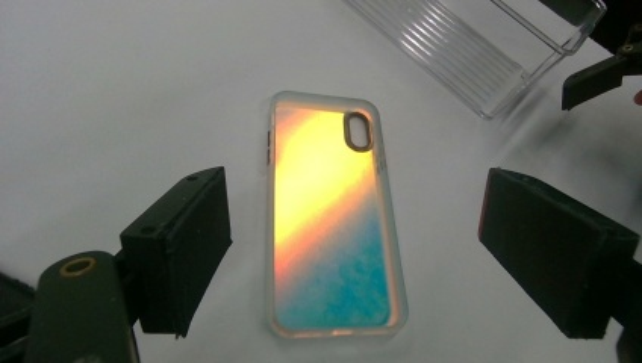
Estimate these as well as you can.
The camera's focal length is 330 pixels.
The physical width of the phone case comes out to 75 mm.
